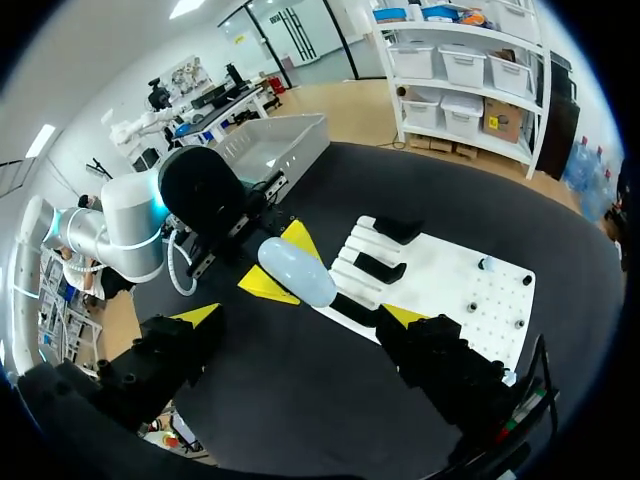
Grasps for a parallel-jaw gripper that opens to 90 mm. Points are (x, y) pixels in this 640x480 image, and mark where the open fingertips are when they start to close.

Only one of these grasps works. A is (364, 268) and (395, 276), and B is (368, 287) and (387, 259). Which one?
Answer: B

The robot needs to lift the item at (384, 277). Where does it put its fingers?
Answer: [[372, 287], [386, 258]]

